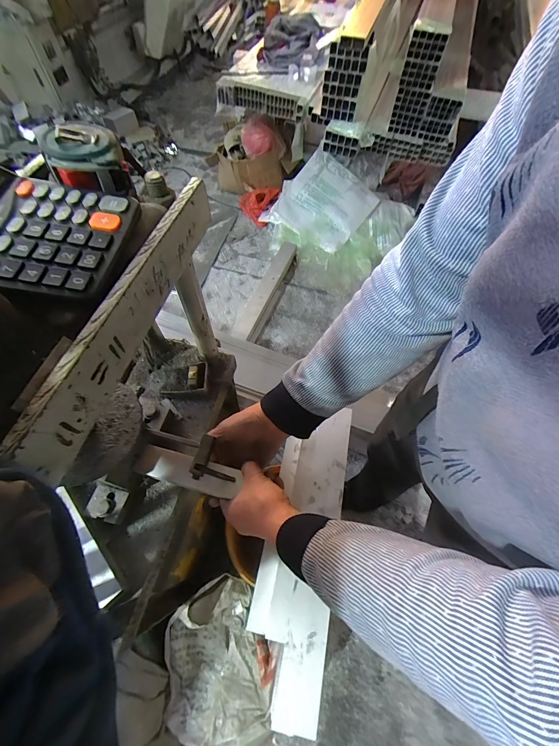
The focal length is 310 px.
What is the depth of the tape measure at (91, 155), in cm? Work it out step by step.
Opposite edges: (37, 135), (135, 194)
Actual size ≈ 10.5 cm
Size in the image = √((135 − 37)² + (194 − 135)²) = 114 px
Distance from the camera = focal length × actual size ÷ size in the image = 310 × 10.5 ÷ 114 = 28.6 cm
